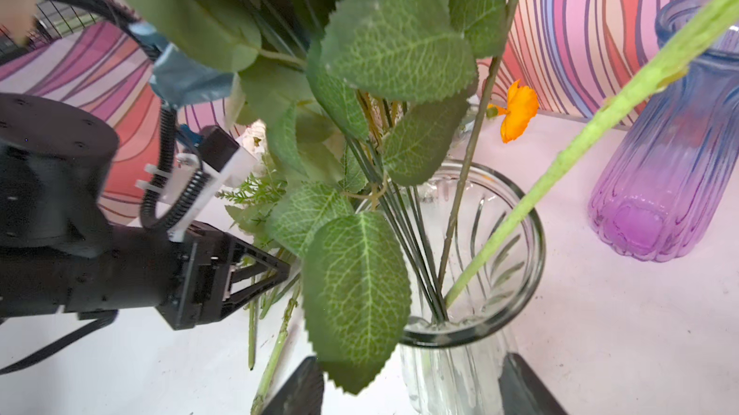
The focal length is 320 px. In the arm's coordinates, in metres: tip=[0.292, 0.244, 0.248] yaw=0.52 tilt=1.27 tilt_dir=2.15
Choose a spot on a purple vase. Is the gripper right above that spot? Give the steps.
Purple vase: pixel (688, 183)
Where the gripper would land: (407, 371)
Gap right in the image ≈ 0.220 m
Gap up in the image ≈ 0.161 m
Image right, in the arm's axes = (cos(yaw), sin(yaw)) = (cos(0.52), sin(0.52)) = (0.868, 0.497)
Image up, in the arm's axes = (-sin(yaw), cos(yaw)) = (-0.497, 0.868)
Move = gap right × image right + gap up × image up = 0.220 × (0.868, 0.497) + 0.161 × (-0.497, 0.868) = (0.111, 0.249) m
New position = tip + move = (0.292, 0.244) + (0.111, 0.249) = (0.403, 0.493) m
Length of the move = √(0.111² + 0.249²) = 0.273 m
Lined up (within 0.02 m)? 0.273 ≥ 0.02, so no
